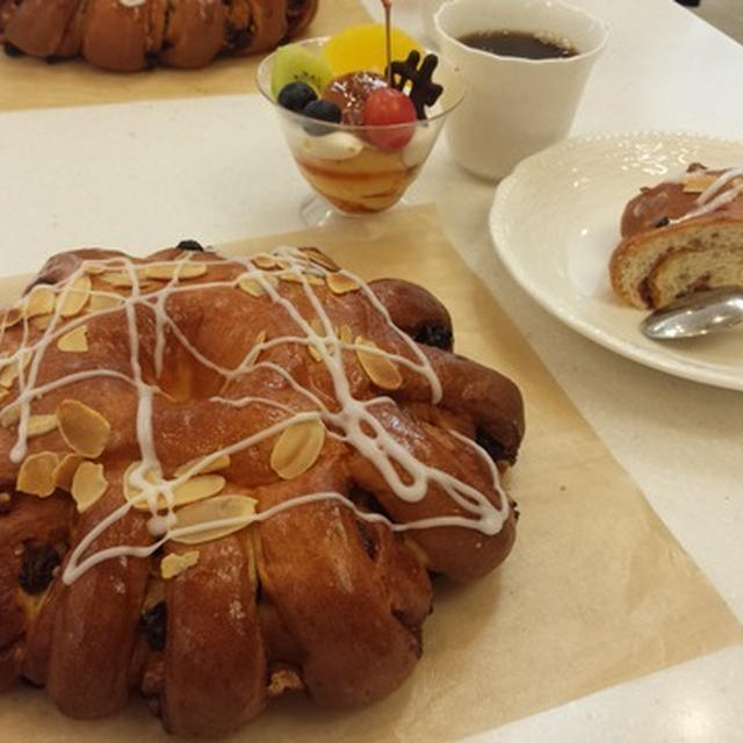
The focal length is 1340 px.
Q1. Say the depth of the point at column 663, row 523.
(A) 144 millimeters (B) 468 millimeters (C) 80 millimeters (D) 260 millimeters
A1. B

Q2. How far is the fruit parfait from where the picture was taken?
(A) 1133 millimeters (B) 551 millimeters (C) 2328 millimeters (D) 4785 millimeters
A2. B

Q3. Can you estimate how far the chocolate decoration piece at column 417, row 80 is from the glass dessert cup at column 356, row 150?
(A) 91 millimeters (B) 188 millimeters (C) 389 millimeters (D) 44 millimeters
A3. D

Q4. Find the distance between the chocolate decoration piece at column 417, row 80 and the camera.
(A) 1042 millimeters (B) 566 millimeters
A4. B

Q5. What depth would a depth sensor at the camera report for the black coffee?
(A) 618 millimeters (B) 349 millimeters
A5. A

